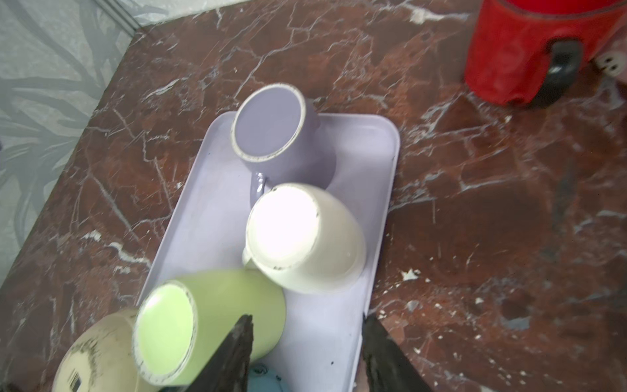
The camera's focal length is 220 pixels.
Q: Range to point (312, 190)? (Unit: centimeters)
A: Point (312, 190) sits about 14.6 cm away.
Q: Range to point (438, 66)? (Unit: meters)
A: About 0.258 m.
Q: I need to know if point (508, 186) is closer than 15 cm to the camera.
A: no
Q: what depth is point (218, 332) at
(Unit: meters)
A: It's 0.149 m away.
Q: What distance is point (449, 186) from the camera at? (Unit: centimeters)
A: It's about 21.5 cm away.
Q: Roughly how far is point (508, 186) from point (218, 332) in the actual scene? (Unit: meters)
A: roughly 0.258 m
